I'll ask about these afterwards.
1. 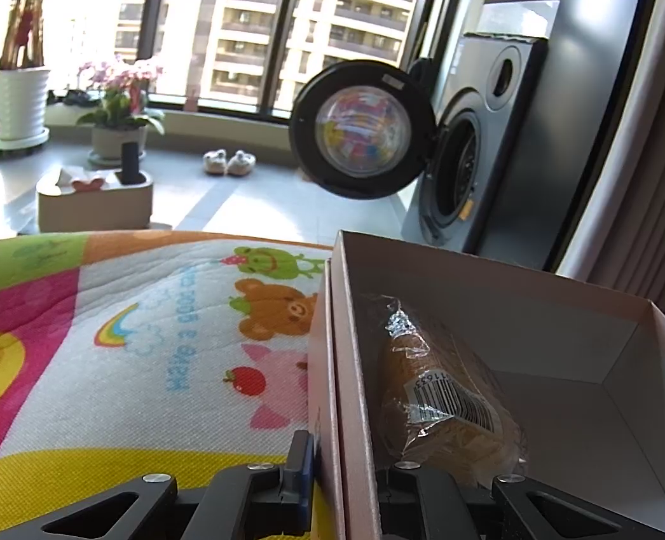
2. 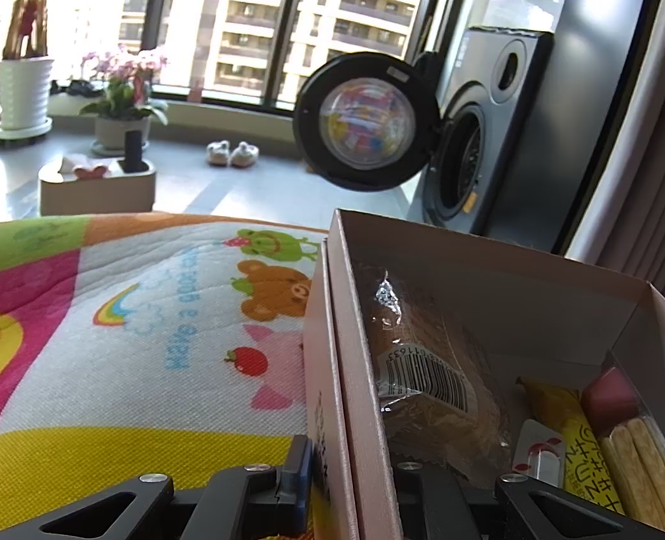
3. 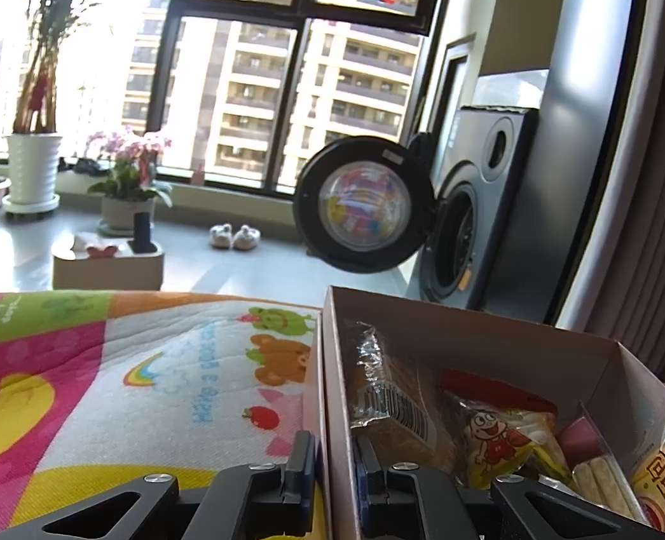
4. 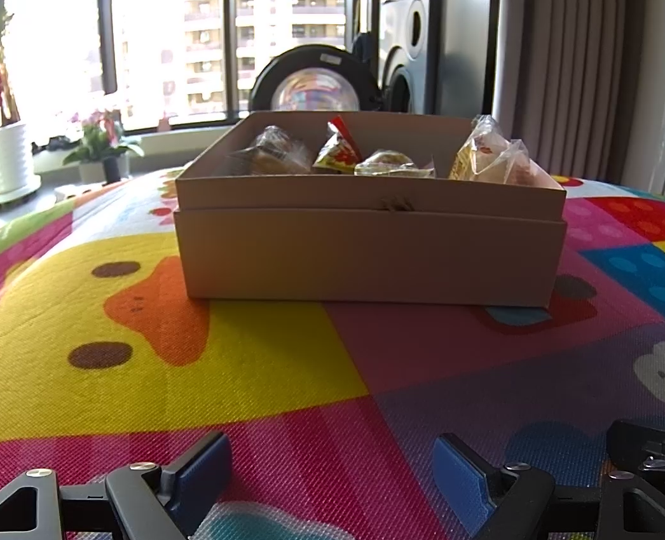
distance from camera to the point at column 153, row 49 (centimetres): 235.5
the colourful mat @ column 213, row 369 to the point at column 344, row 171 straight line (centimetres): 18.0
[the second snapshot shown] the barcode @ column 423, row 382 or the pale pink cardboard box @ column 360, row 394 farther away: barcode
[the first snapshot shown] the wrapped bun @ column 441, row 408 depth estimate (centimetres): 14.1
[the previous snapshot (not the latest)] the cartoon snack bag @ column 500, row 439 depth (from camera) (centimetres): 19.3
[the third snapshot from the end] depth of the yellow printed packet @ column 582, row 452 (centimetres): 17.4
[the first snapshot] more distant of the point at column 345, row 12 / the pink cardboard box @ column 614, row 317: point at column 345, row 12
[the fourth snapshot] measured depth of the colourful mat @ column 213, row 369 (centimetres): 20.1
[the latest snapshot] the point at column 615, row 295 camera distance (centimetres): 26.7
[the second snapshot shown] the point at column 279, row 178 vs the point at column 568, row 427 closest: point at column 568, row 427
